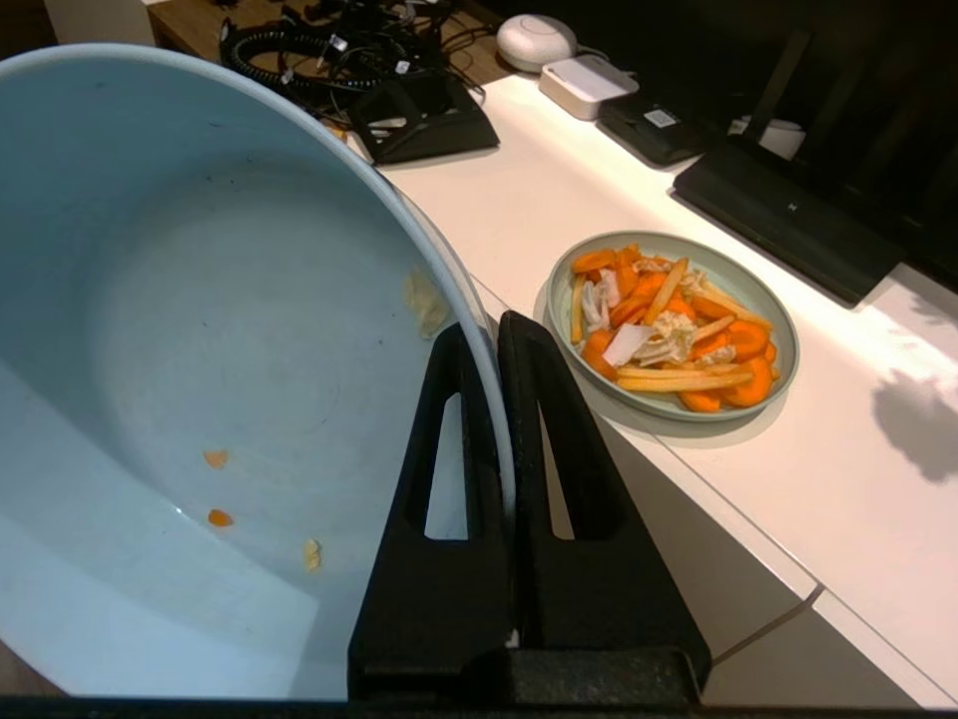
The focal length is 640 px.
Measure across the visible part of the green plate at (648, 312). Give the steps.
True size: about 19.8 cm
Opposite edges: (560, 259), (782, 393)
Size in the image = sqrt((782 - 560)^2 + (393 - 259)^2) = 259 px
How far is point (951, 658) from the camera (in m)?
0.380
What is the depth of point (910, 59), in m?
0.554
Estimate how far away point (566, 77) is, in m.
0.746
